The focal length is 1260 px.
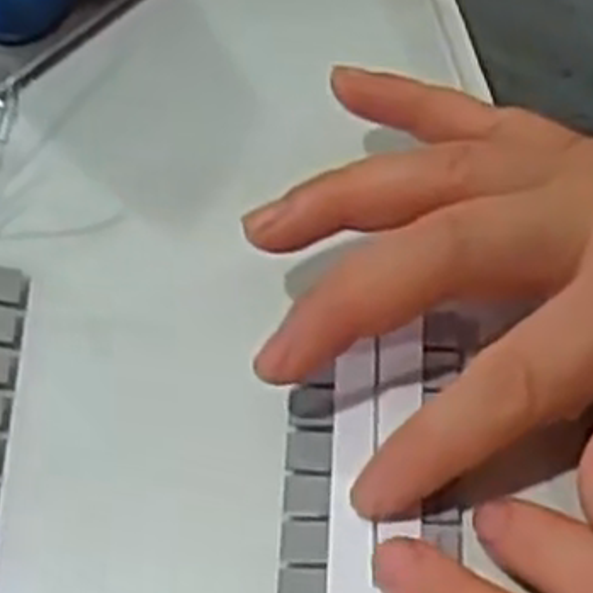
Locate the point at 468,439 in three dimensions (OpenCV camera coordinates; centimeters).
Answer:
(3.6, 3.0, 26.4)

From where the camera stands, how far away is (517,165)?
0.286 metres

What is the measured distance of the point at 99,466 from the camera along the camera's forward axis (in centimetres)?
29.1

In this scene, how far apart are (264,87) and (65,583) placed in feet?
0.457

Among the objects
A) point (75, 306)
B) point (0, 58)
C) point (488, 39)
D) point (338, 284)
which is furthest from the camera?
point (488, 39)

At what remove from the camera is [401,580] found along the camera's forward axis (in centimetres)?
26.2

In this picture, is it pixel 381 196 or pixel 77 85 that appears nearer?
pixel 381 196

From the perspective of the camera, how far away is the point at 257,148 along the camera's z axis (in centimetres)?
33.0

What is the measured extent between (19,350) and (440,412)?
0.106 meters

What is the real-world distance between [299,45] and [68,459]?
0.131 meters

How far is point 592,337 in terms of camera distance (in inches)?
10.13

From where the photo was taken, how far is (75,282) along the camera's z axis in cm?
31.6

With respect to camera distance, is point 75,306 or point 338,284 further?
point 75,306

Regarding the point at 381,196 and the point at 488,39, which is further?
the point at 488,39

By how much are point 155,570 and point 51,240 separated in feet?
0.298

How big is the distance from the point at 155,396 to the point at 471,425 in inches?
3.12

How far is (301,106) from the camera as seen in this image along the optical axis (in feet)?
1.098

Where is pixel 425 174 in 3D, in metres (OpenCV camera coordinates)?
(0.029, -0.028, 0.284)

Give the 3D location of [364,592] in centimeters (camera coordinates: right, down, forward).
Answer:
(1.5, 6.4, 27.1)

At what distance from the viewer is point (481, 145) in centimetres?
29.1

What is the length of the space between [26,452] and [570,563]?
12.7cm

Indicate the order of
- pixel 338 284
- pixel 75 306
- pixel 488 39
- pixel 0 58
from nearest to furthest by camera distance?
pixel 338 284 → pixel 75 306 → pixel 0 58 → pixel 488 39

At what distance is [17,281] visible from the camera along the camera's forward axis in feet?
1.032
